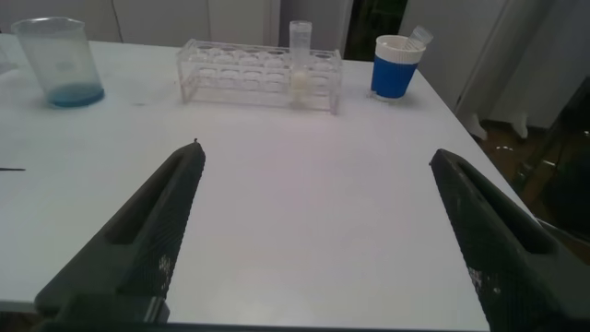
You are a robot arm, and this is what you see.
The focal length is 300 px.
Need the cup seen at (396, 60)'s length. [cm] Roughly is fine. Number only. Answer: 11
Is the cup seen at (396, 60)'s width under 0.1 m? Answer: yep
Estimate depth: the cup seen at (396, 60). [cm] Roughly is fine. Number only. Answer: 46
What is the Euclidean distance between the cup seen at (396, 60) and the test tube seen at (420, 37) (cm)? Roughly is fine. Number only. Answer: 6
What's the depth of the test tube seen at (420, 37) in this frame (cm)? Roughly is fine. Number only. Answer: 47
